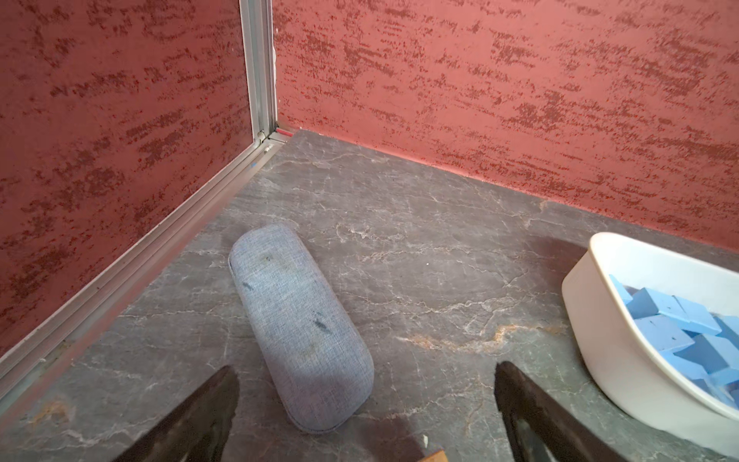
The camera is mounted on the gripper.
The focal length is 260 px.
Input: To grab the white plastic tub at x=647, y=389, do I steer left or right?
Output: Looks like right.
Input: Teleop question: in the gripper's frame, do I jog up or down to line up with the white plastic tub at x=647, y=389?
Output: Go down.
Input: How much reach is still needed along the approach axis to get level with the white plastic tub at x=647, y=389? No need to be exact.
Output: 5 centimetres more.
